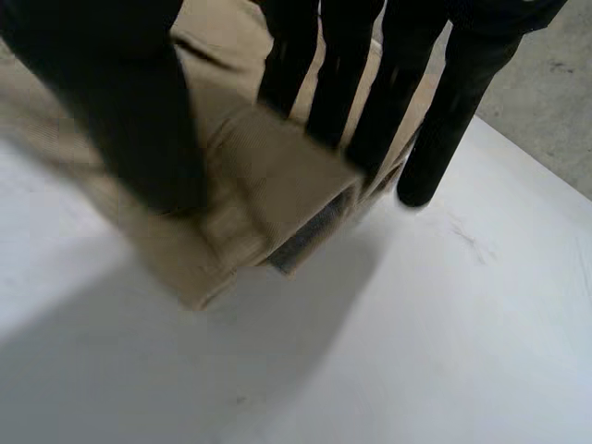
[INFO] pixel (386, 254) or pixel (77, 272) in front: pixel (77, 272)
[INFO] camera-to-pixel (361, 326) distance: 6 in
[INFO] d_depth(pixel (548, 186), pixel (385, 226)): 10 in
[INFO] est. distance pixel (361, 326) to pixel (77, 272): 4 in
[INFO] pixel (160, 423) distance from lens: 4 in
[INFO] pixel (51, 285) depth estimate: 4 in
